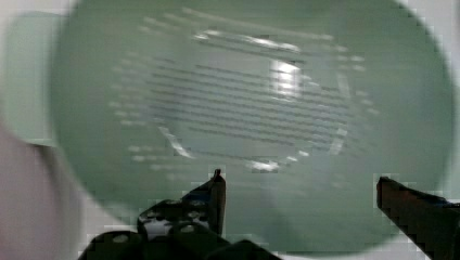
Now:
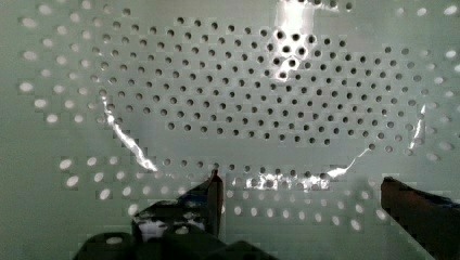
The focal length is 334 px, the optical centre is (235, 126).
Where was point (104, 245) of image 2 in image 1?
on the gripper
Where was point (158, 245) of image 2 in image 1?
on the gripper
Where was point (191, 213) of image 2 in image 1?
on the gripper
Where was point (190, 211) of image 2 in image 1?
on the gripper
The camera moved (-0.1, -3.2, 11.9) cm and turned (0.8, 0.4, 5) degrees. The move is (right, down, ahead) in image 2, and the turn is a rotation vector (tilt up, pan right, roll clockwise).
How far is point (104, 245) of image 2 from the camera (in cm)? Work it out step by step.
Same point in image 1: it moves with the camera, so can't triangulate
Estimated depth ~ 9.5 cm
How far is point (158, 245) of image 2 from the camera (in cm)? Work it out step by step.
Same point in image 1: it moves with the camera, so can't triangulate
Estimated depth ~ 10.3 cm
